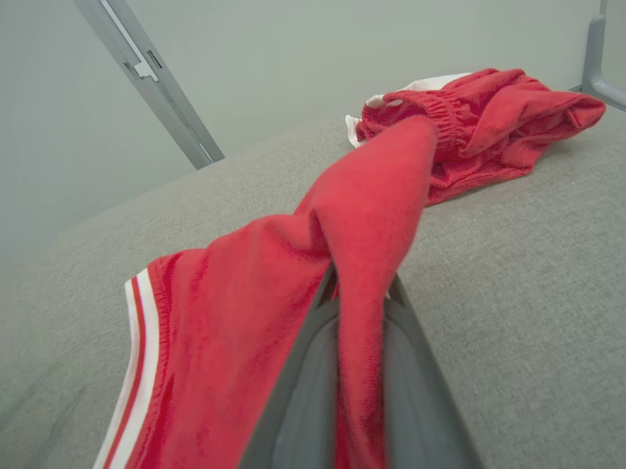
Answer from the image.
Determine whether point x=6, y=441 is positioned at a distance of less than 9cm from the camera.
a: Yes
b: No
b: No
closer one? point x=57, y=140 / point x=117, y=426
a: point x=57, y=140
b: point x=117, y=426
b: point x=117, y=426
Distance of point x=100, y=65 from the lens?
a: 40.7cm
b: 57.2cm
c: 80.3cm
b: 57.2cm
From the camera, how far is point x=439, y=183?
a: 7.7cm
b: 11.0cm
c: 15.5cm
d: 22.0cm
d: 22.0cm
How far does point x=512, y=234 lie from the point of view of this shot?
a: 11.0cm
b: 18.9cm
b: 18.9cm
